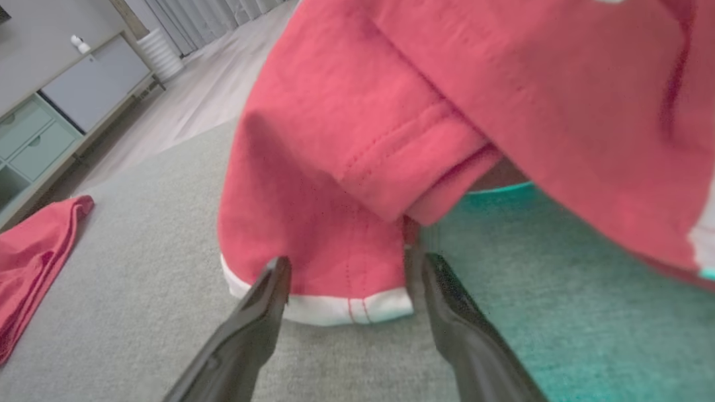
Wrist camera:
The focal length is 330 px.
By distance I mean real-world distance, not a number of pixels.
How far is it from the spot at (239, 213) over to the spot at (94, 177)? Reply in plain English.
I'd say 2.30 metres.
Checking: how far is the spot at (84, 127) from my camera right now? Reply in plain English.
It's 2.02 metres away.
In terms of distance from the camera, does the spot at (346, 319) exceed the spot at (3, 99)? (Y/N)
N
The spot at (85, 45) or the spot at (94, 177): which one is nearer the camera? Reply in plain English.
Looks like the spot at (94, 177).
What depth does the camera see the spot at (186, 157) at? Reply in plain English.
0.29 metres, roughly.
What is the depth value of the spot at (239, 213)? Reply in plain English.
Roughly 0.10 metres from the viewpoint.
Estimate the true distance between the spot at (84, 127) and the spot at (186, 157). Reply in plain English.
I get 2.36 metres.
